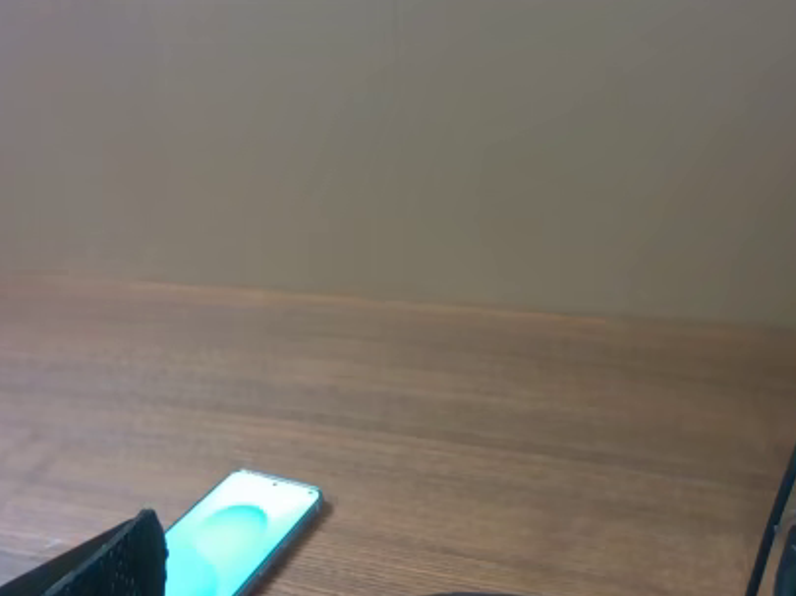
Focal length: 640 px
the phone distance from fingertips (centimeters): 30
